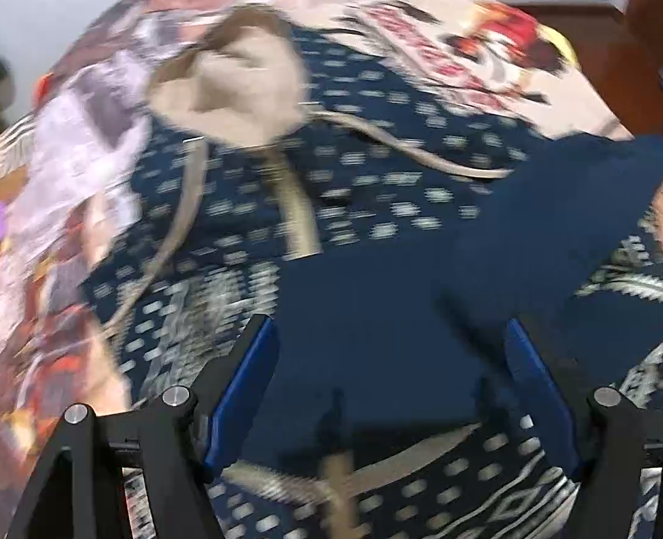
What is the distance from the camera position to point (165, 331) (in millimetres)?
303

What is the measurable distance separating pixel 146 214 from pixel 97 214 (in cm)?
10.0

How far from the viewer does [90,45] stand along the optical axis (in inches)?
17.85

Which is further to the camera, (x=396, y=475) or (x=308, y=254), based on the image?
(x=308, y=254)

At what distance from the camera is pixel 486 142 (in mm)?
263

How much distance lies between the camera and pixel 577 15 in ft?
4.388

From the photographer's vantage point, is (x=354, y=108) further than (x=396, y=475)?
Yes

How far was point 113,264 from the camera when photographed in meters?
0.318

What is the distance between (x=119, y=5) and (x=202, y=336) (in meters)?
0.625

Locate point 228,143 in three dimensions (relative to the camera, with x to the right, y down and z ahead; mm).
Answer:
(-86, -98, 285)

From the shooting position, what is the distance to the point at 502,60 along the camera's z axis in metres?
0.351

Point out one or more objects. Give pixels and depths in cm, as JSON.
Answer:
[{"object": "beige hood", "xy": [231, 85], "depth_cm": 28.0}, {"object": "navy patterned hoodie", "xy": [342, 208], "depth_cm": 27.9}]

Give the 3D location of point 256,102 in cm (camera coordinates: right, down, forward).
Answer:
(-6.3, -12.8, 27.3)

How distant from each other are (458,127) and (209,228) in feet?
0.687

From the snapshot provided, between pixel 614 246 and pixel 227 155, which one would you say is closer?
pixel 614 246

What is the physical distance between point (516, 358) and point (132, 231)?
32.8 cm

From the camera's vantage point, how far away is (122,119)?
1.368 feet

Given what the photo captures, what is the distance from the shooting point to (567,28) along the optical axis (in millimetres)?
1282
